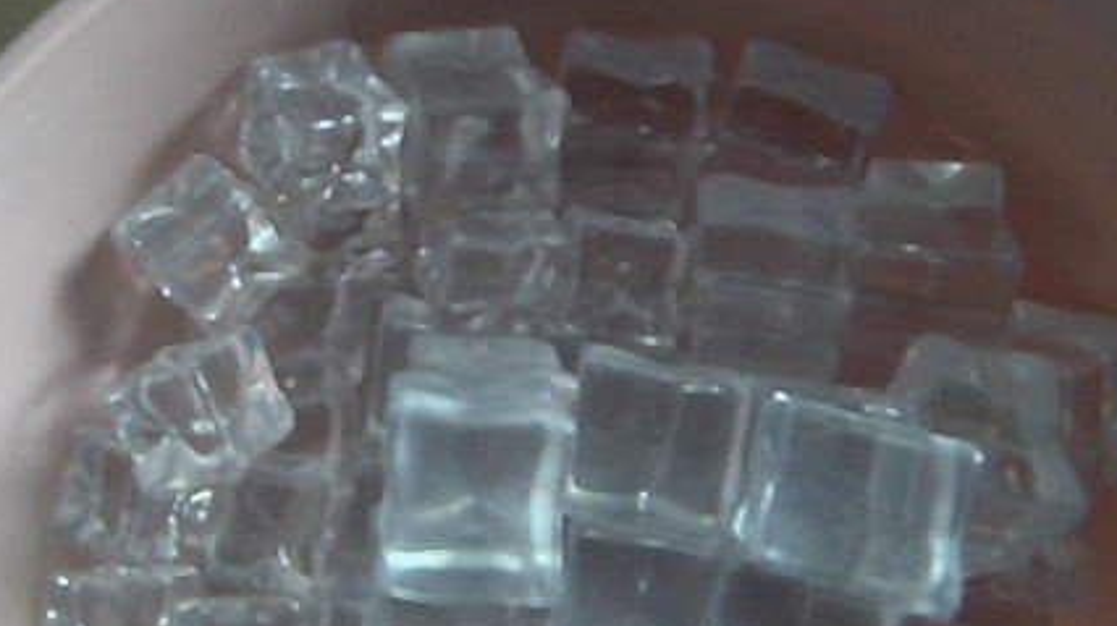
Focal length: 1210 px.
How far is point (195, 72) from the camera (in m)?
0.165
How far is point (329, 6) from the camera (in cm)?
16.6
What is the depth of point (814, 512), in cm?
16.4
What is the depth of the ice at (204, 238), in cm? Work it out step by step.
Physical span ≈ 2.3 cm
Endpoints: (159, 187), (261, 302)
Apparent span = √((261 - 159)² + (302 - 187)²) = 154 px
Depth = focal length · physical span / apparent span = 1210 · 2.3 / 154 = 18.1 cm
